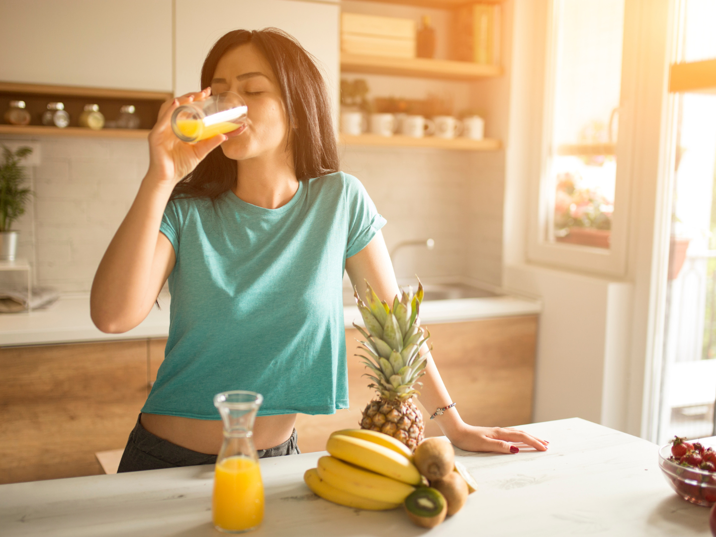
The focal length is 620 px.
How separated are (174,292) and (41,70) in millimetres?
1551

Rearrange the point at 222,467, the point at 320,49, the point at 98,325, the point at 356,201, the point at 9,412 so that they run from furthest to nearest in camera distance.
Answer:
1. the point at 320,49
2. the point at 9,412
3. the point at 356,201
4. the point at 98,325
5. the point at 222,467

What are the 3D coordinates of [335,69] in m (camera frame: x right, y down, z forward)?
(-0.10, -0.86, 2.66)

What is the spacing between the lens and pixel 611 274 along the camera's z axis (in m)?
2.53

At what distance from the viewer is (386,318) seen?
964 millimetres

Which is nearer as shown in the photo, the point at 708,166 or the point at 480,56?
the point at 708,166

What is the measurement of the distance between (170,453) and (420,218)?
2324 millimetres

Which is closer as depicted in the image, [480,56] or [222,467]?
[222,467]

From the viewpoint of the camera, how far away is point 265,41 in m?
1.26

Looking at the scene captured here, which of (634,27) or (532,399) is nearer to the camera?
(634,27)

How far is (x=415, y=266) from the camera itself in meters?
3.35

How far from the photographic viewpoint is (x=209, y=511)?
918mm

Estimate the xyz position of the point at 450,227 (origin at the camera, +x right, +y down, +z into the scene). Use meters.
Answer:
(0.51, -0.22, 3.41)

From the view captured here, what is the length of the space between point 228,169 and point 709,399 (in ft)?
6.65

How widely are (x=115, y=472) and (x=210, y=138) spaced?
4.17 feet

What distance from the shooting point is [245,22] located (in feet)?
8.24

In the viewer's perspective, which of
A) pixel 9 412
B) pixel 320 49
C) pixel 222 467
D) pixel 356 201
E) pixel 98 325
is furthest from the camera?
pixel 320 49

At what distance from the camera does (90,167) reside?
272cm

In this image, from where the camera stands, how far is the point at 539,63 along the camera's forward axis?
293 centimetres

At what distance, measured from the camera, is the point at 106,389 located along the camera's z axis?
2.20 meters

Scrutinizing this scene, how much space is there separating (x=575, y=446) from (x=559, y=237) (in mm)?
1846

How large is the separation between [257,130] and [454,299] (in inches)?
73.7

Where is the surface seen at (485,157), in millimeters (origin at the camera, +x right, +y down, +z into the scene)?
(662, -576, 3215)
